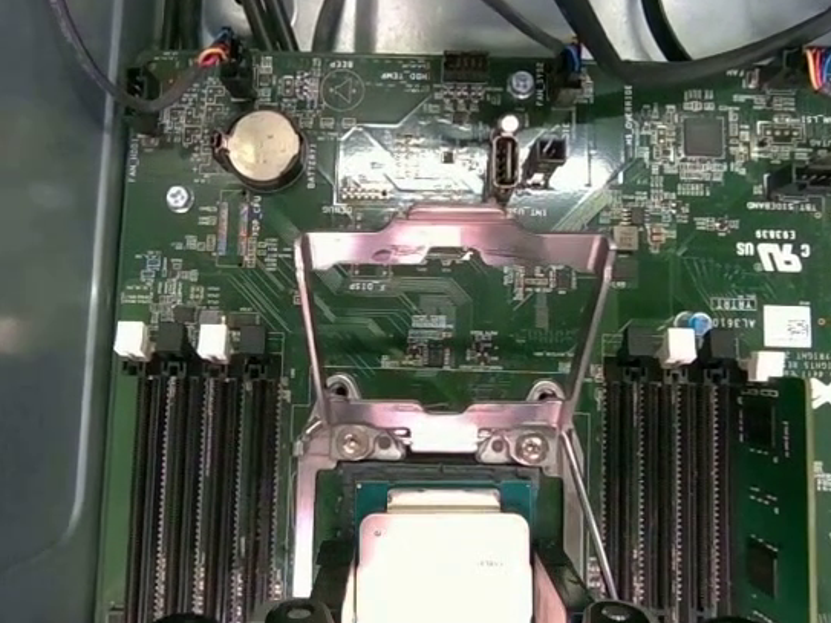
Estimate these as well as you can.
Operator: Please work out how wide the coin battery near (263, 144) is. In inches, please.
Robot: 0.9 inches
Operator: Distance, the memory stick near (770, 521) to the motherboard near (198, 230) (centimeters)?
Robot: 16.2 centimeters
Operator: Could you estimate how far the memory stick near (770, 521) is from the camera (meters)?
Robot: 0.141 meters
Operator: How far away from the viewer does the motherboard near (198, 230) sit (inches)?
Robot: 6.6 inches
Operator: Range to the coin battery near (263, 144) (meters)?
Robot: 0.164 meters
